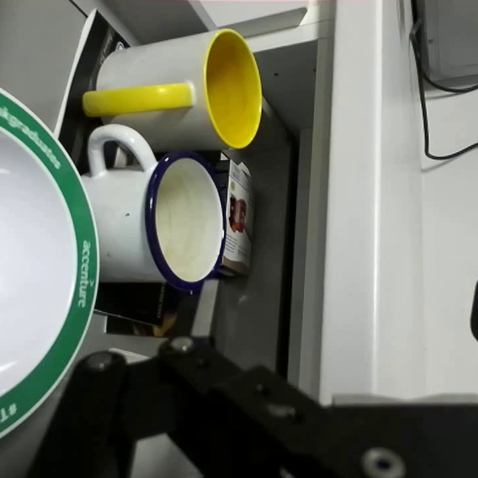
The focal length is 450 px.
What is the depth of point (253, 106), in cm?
35.9
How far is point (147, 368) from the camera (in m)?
0.113
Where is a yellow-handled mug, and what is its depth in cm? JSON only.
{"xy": [176, 85], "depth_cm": 28.3}
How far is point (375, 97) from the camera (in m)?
0.331
